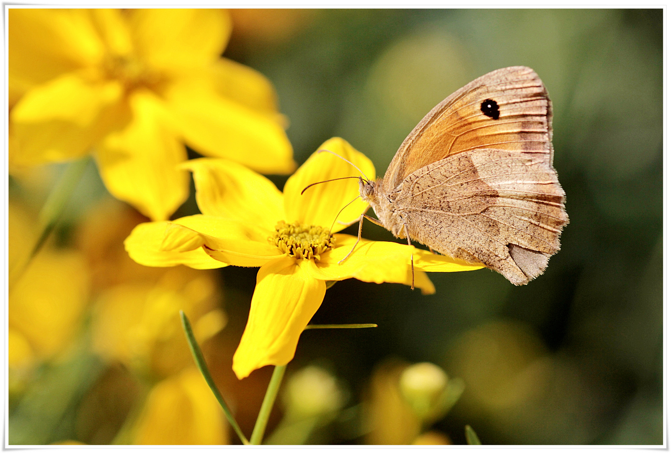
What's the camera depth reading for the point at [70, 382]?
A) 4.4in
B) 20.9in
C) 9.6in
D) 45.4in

A

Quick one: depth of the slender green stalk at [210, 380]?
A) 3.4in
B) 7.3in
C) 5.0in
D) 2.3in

A

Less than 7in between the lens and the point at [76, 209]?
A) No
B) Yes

B

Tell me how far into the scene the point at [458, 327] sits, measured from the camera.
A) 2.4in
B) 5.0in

B

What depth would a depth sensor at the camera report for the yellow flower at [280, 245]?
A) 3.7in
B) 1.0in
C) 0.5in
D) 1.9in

A

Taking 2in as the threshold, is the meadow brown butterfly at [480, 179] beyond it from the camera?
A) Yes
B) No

A

